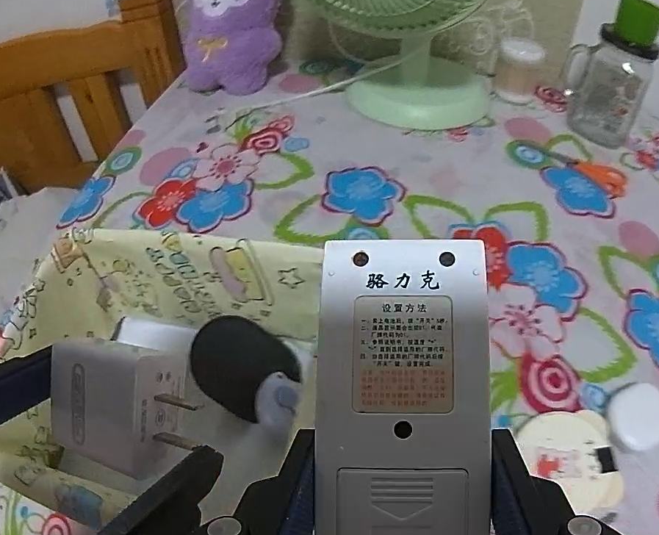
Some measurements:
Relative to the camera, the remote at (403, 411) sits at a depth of 10.3 cm.
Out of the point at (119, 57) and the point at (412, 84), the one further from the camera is the point at (119, 57).
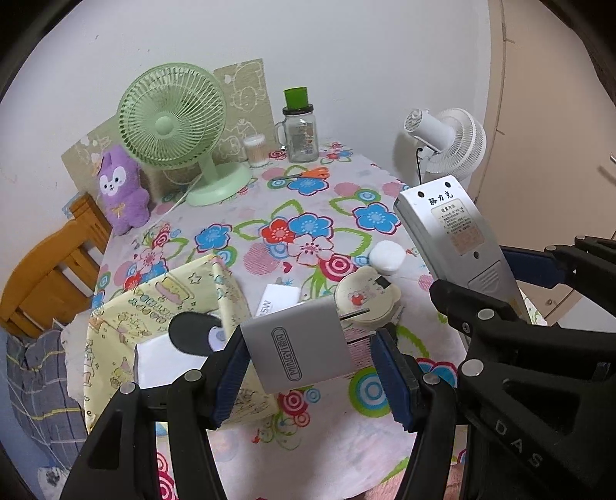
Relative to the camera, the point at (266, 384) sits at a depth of 10.1 cm.
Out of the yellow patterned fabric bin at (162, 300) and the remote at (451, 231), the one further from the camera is the yellow patterned fabric bin.
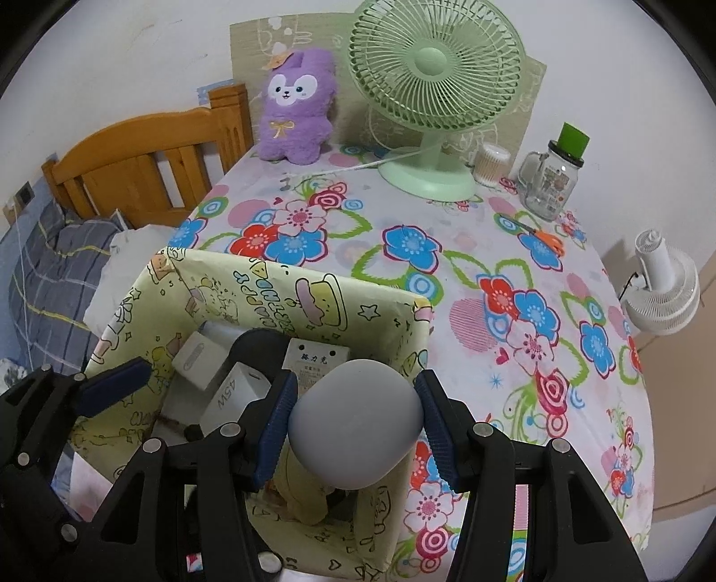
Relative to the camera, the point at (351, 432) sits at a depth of 9.5 cm.
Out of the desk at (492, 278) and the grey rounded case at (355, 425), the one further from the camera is the desk.
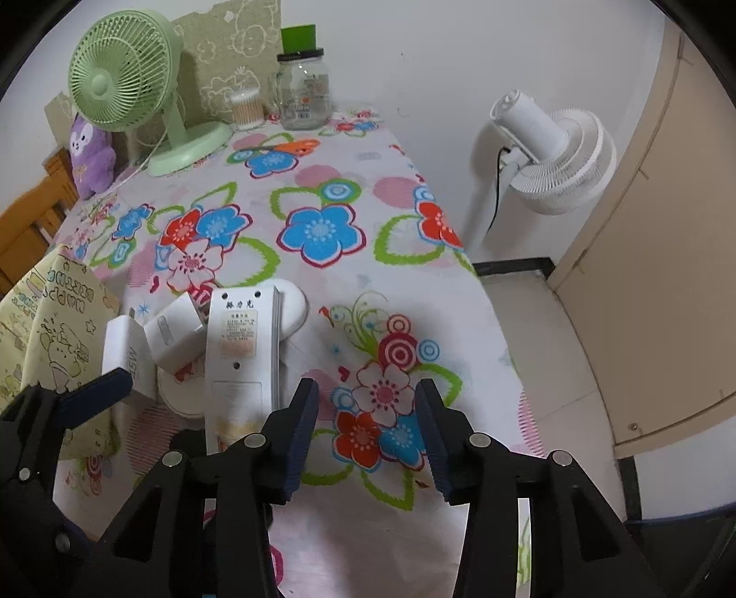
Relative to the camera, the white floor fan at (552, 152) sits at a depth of 40.5 cm.
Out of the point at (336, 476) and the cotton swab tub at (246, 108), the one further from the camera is the cotton swab tub at (246, 108).
